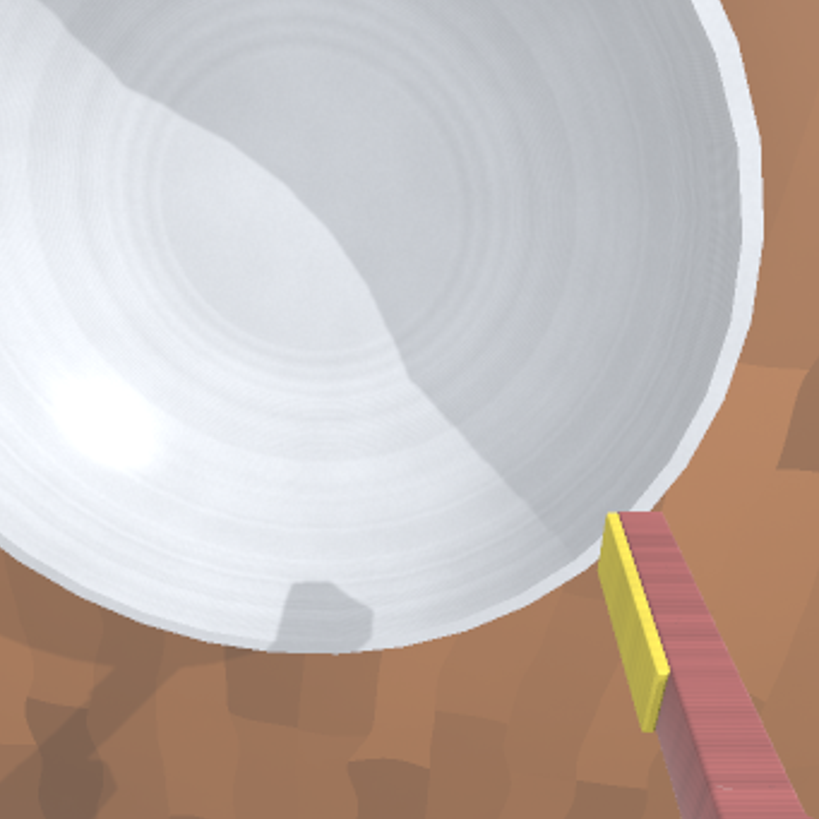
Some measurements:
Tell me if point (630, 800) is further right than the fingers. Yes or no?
yes

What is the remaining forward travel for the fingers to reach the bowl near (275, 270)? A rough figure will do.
0.08 m

